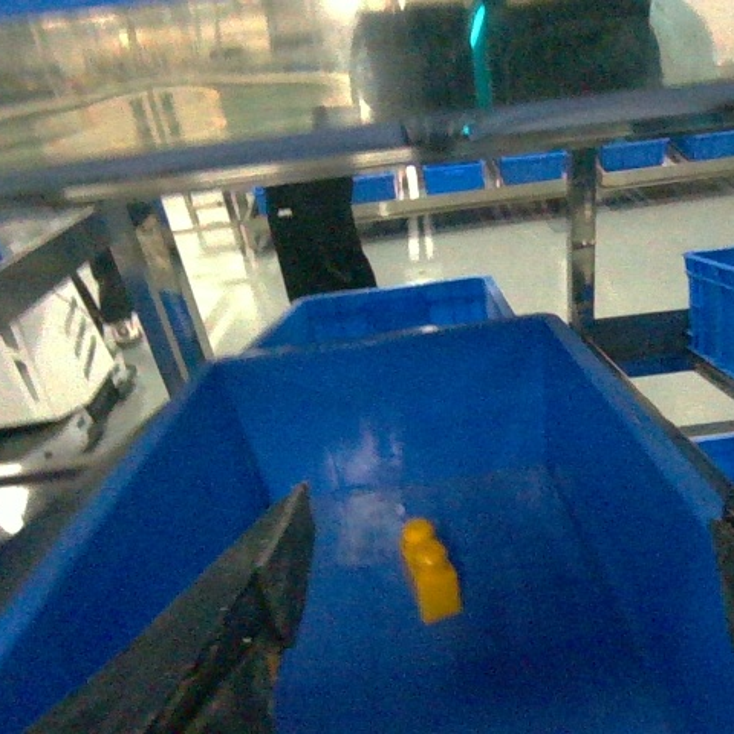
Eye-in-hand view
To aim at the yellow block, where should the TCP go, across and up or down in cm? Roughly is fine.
2 centimetres left / 29 centimetres down.

